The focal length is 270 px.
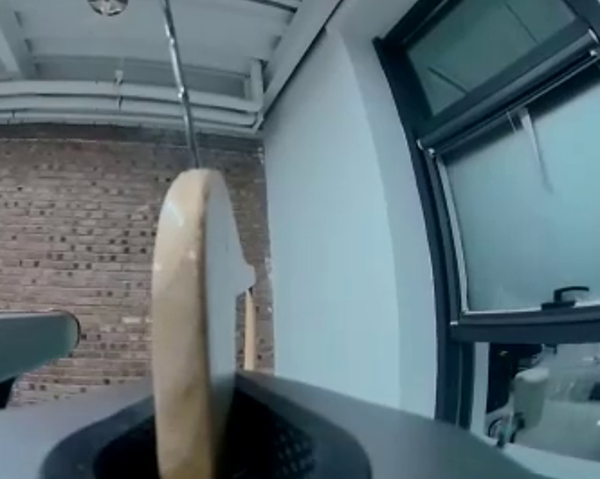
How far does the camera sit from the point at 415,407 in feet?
3.218

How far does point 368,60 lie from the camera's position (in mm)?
1305

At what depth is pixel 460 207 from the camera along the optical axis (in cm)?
116.2

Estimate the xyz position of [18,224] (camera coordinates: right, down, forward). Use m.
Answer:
(-1.765, -0.096, 1.142)

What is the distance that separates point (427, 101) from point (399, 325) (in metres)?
1.098

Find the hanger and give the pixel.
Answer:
[182, 339]

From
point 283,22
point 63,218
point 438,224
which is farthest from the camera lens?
point 283,22

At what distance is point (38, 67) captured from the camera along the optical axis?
1161 mm

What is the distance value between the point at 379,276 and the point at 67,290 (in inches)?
67.95

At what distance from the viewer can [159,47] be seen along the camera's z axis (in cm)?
143.2

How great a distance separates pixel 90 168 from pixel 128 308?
1.019m

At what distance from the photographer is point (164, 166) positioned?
173.4 cm

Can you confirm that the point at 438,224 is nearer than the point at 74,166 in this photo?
Yes

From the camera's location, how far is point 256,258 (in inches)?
76.40

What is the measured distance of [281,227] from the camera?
1862mm

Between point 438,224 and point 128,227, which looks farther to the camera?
point 128,227

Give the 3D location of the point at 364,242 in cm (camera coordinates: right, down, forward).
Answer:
(27.4, 1.1, 118.7)

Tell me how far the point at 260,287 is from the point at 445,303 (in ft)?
3.899
